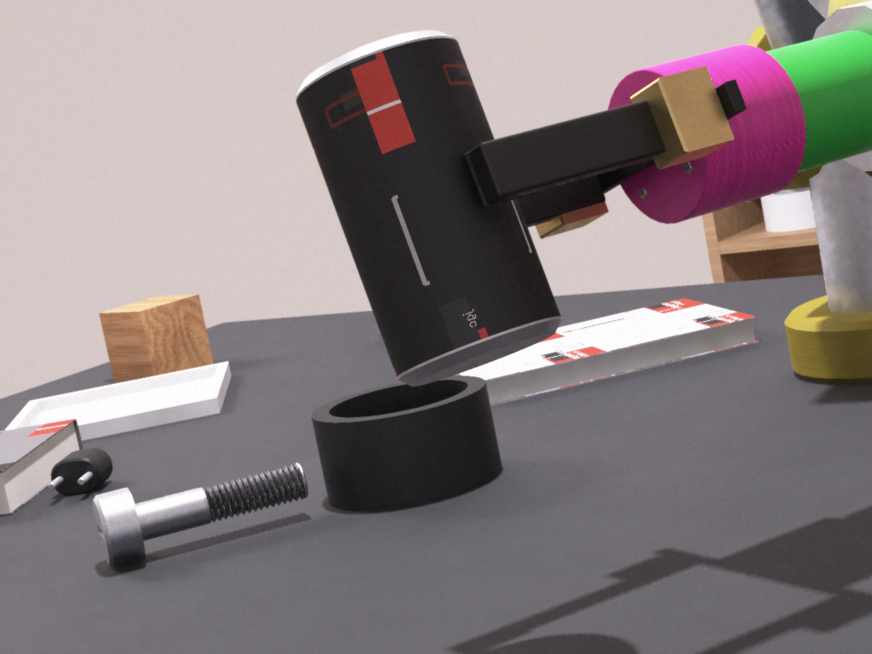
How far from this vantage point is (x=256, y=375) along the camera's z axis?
1518mm

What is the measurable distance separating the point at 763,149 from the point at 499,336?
0.156 meters

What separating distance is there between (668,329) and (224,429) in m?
0.306

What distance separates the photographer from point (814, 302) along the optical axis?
115.7 centimetres

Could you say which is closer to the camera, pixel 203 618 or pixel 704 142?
pixel 704 142

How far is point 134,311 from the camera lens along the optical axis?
1.573m

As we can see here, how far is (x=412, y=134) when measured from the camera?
0.709 meters

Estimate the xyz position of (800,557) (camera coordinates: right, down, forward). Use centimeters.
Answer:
(14.8, 9.4, 78.9)

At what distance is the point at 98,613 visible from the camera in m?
0.913

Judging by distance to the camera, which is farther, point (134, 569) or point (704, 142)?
point (134, 569)

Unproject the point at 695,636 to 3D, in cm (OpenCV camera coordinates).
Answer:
(9.6, 11.5, 72.0)

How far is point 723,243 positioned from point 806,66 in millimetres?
1837

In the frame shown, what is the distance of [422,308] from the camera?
0.707 meters

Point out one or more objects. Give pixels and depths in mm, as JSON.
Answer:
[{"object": "block", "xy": [156, 337], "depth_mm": 1576}]

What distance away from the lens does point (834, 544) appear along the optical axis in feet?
2.617

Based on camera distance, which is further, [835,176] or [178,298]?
[178,298]

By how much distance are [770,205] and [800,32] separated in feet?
5.221

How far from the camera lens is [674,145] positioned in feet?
2.406
